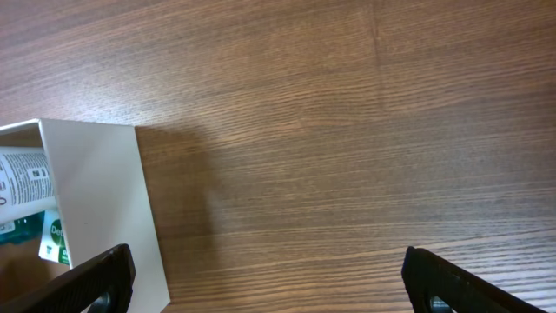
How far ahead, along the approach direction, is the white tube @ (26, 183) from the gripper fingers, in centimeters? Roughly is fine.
10 centimeters

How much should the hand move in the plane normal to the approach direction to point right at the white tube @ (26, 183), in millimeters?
Left 179 millimeters, down 30 millimeters

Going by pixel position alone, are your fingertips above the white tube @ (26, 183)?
No

